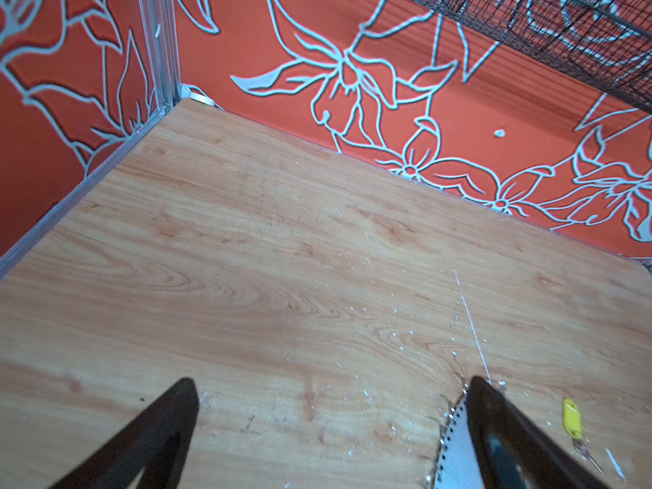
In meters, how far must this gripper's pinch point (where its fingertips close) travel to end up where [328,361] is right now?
0.240

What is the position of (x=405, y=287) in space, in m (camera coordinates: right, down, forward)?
(0.121, 0.060, 0.416)

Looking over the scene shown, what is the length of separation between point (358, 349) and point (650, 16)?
23.30 inches

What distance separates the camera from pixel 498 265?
0.506 meters

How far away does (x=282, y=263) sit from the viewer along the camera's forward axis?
1.243ft

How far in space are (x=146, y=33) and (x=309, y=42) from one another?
26.9 centimetres

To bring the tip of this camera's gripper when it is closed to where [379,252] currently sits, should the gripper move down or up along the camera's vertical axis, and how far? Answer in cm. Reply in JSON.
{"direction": "up", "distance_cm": 3.7}

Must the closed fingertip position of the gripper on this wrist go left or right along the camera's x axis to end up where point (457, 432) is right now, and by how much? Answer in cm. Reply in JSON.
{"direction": "right", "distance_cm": 15.0}

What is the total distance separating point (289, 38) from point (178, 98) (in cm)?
24.7

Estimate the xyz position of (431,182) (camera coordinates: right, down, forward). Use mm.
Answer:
(243, -133, 618)

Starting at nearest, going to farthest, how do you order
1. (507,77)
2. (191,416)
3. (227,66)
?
(191,416), (507,77), (227,66)

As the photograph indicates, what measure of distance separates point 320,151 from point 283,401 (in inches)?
16.48

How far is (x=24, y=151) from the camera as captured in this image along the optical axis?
1.027 feet

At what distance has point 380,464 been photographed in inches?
11.07

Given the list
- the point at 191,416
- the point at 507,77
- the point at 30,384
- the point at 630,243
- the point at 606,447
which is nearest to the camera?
the point at 191,416

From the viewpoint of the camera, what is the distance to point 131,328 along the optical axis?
286 mm

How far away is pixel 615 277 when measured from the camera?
1.960 ft

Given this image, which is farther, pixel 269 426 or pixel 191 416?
pixel 269 426

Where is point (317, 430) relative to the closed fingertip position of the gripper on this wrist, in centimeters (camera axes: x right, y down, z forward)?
(-0.9, 12.7, 18.6)

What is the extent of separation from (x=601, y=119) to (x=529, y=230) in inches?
8.86

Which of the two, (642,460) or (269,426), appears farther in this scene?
(642,460)

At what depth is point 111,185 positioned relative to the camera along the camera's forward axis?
1.211 feet

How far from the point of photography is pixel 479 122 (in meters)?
0.508

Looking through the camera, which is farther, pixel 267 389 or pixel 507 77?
pixel 507 77

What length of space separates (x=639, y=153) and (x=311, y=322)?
0.687 metres

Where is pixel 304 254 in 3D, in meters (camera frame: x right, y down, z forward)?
(-0.030, 0.013, 0.398)

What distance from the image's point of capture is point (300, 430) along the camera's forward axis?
278 mm
